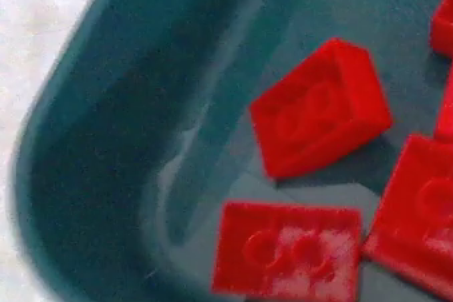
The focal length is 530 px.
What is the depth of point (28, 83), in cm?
24.8
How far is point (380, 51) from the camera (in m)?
0.212
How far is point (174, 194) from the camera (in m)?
0.213
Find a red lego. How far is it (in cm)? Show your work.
Pixel: (324, 111)
Edges: (257, 138), (378, 77)
Apparent size = √((378 − 257)² + (138 − 77)²) = 136 px
Actual size ≈ 5.1 cm
Distance from the camera = focal length × actual size ÷ apparent size = 530 × 5.1 ÷ 136 = 19.9 cm
